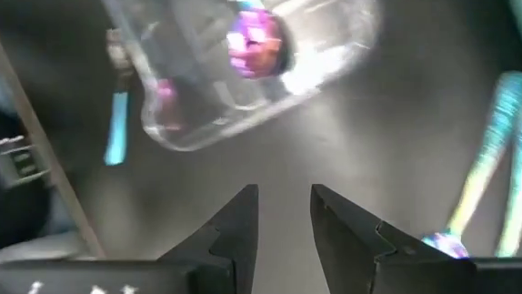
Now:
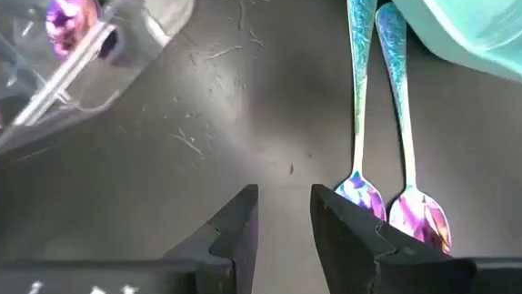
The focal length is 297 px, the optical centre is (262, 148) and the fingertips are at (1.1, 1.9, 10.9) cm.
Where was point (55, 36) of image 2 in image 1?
[241, 54]
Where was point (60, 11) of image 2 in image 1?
[252, 35]
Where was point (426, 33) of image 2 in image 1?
out of view
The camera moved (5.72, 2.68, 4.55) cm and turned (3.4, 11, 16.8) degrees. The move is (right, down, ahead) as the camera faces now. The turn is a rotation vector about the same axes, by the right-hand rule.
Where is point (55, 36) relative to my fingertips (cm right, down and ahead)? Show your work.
Match in image 1: (241, 54)
Lens distortion: small
Without the rotation = (241, 54) rotated by (-3.4, -11, -16.8) degrees = (159, 88)
Shift in x = 159 - 55 = 104 px
Pixels from centre = 159 - 262 = -103 px
Depth = (focal length · move right - pixels from centre · move ahead) / shift = (297 · 5.72 - (-103) · 4.55) / 104 = (1698.84 - (-468.65)) / 104 = 2167.49 / 104 = 20.8 cm
Right of the camera ≈ -14.7 cm
Down from the camera ≈ -8.0 cm
From the fingertips = (right, down, depth) - fingertips = (-14.7, -8.0, 20.8) - (1.1, 1.9, 10.9) = (-15.8, -9.9, 9.9) cm
Would the fingertips close on that exact spot? no
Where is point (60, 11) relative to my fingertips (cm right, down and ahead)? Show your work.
Match in image 1: (252, 35)
Lens distortion: small
Without the rotation = (252, 35) rotated by (-3.4, -11, -16.8) degrees = (165, 67)
Shift in x = 165 - 60 = 105 px
Pixels from centre = 165 - 262 = -97 px
Depth = (focal length · move right - pixels from centre · move ahead) / shift = (297 · 5.72 - (-97) · 4.55) / 105 = (1698.84 - (-441.35)) / 105 = 2140.19 / 105 = 20.4 cm
Right of the camera ≈ -14.1 cm
Down from the camera ≈ -9.6 cm
From the fingertips = (right, down, depth) - fingertips = (-14.1, -9.6, 20.4) - (1.1, 1.9, 10.9) = (-15.2, -11.5, 9.5) cm
Would the fingertips close on that exact spot? no
